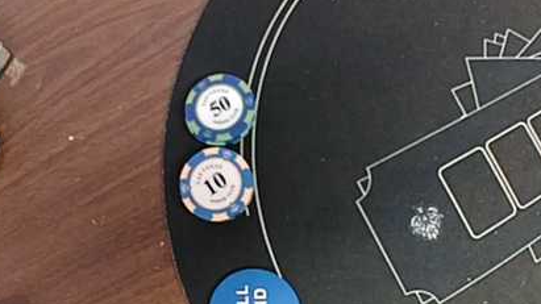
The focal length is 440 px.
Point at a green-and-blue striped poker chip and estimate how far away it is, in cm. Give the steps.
Location: (221, 109)
Endpoints: (186, 109), (256, 109)
Apparent span = 256 − 186 = 70 px
True span ≈ 4.0 cm
Depth = focal length × true span / apparent span = 440 × 4.0 / 70 = 25.1 cm
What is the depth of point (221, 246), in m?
0.234
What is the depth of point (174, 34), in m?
0.267
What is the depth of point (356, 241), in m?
0.236
